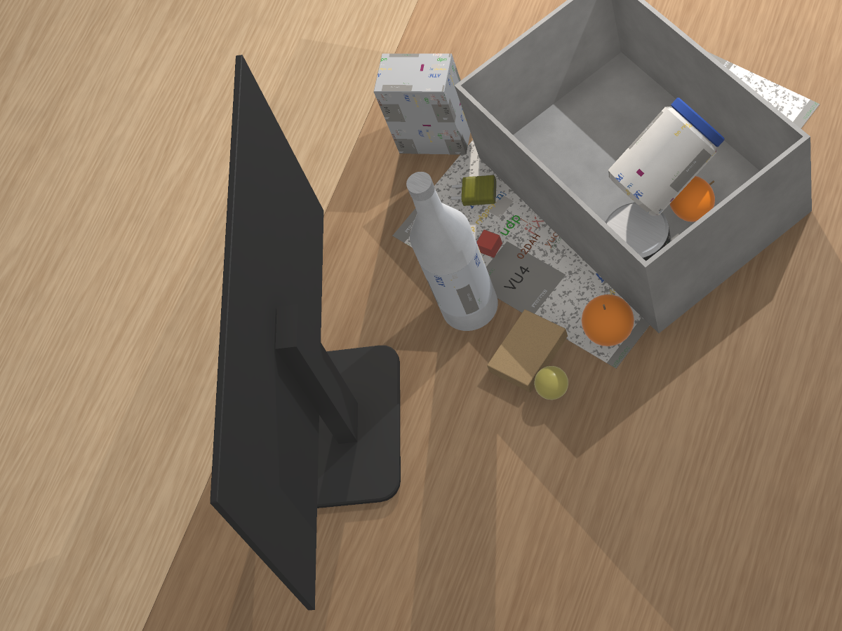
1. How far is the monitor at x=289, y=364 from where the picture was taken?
Depth: 1.82 metres.
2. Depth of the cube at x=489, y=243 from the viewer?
It's roughly 2.09 metres from the lens.
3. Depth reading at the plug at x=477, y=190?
Depth: 2.15 metres.
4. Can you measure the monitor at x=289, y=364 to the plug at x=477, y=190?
~0.46 metres
